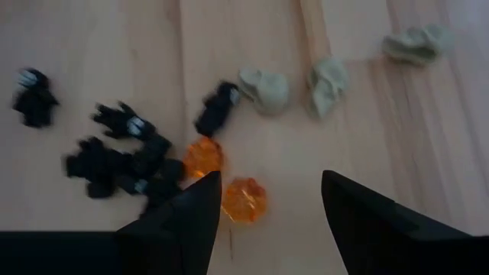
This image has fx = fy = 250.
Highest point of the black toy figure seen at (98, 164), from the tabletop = 1.5cm
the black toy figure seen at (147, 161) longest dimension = 2.4cm
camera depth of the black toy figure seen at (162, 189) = 13.0cm
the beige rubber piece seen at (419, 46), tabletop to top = 1.8cm
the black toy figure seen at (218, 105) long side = 3.3cm
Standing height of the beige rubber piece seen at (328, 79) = 1.6cm
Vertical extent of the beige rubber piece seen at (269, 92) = 1.7cm
